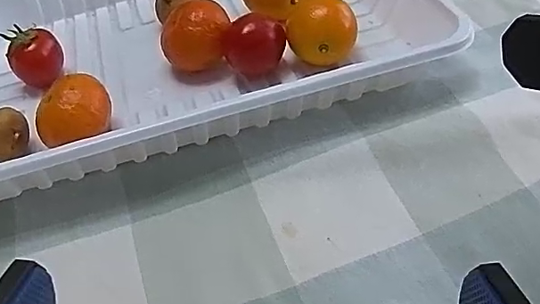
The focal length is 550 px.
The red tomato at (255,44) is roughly 3.1 centimetres across.
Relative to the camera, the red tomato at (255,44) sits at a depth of 27.1 centimetres.
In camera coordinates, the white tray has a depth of 36.6 centimetres.
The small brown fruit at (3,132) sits 24.2 centimetres from the camera.
